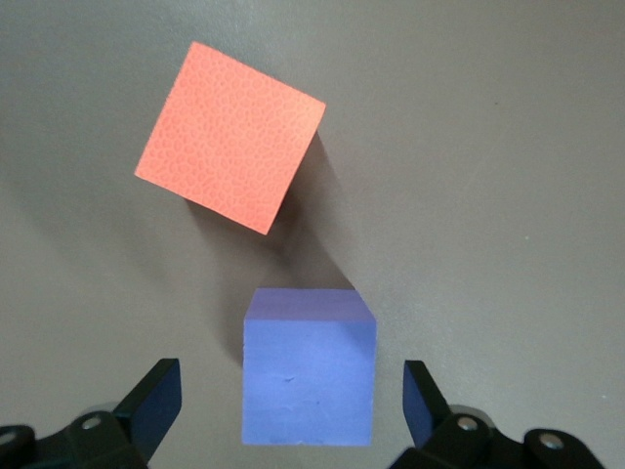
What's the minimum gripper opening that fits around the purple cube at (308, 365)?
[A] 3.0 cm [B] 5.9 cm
B
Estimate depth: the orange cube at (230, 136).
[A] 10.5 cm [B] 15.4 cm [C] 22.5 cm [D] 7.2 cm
B
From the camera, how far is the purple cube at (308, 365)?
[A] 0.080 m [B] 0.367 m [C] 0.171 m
C
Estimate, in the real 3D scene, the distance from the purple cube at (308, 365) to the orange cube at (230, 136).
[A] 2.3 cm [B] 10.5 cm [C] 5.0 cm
B
